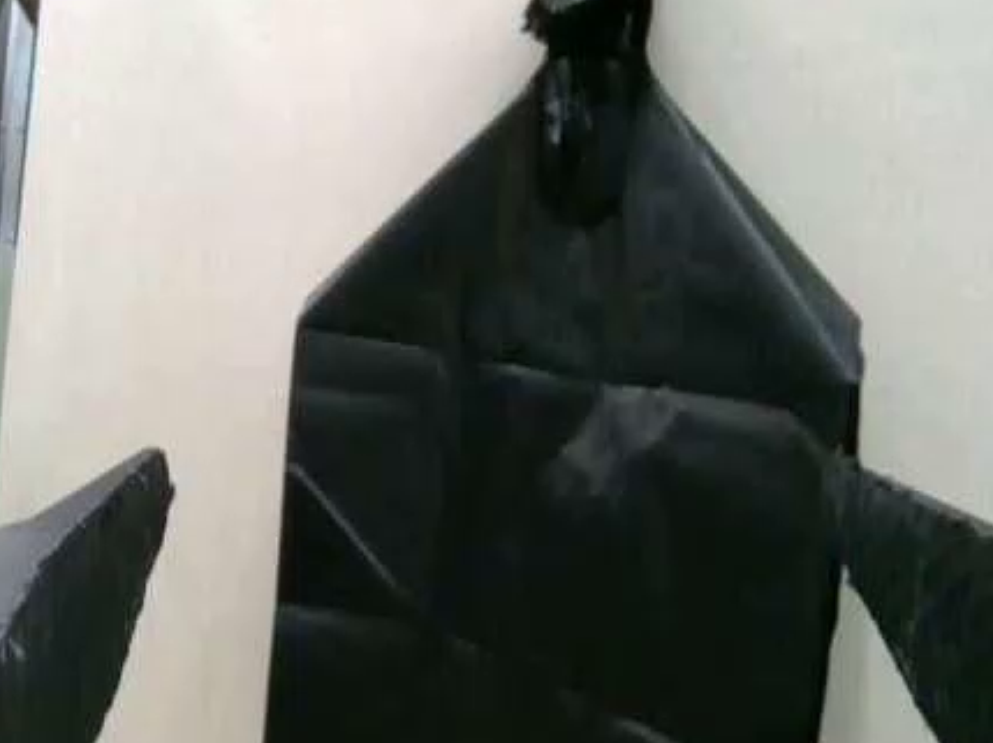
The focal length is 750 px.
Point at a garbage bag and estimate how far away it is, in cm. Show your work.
Position in the image: (582, 373)
Endpoints: (292, 408), (818, 452)
Size in pixels = √((818 - 292)² + (452 - 408)²) = 528 px
True size ≈ 26.6 cm
Depth = focal length × true size / size in pixels = 750 × 26.6 / 528 = 37.8 cm
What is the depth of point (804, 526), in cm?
29.5
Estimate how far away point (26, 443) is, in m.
0.72
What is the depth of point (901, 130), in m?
0.32
